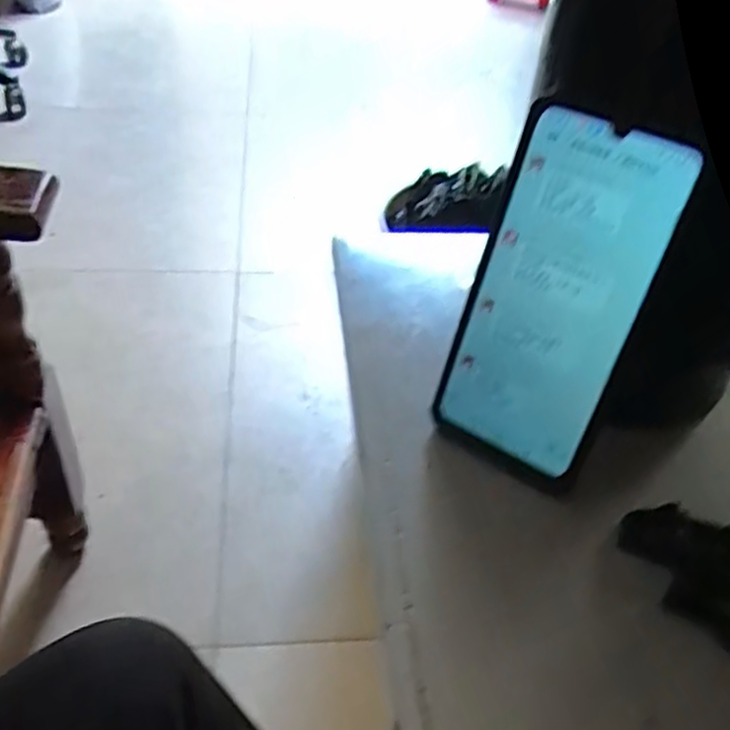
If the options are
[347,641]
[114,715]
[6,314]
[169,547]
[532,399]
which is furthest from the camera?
[169,547]

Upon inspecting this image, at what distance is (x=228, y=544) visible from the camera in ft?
3.433

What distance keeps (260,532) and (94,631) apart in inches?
23.57

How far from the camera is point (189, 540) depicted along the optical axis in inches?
41.32

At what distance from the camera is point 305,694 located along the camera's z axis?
86.5 cm

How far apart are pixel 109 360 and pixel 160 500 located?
312 mm

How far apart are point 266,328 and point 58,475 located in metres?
0.603

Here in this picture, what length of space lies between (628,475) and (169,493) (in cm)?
83.1

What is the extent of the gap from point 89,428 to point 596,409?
97.7cm

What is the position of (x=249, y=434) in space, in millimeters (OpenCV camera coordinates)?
(-182, 109, 1176)

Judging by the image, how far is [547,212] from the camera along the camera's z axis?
12.81 inches

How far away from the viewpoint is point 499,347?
0.354 meters

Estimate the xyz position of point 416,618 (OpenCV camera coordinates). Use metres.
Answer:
(0.021, 0.104, 0.309)

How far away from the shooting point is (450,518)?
1.167ft

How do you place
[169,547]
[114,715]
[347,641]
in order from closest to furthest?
[114,715]
[347,641]
[169,547]

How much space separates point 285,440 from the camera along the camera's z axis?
1.161 m

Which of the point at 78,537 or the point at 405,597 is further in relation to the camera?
the point at 78,537

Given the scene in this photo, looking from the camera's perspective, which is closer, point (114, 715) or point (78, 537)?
point (114, 715)

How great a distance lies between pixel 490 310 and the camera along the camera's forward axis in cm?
35.3

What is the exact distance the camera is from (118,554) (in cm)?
102.0

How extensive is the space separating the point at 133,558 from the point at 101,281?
1.999ft

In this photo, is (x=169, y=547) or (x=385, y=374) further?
(x=169, y=547)

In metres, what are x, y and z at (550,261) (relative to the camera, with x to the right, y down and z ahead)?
(0.082, -0.046, 0.331)
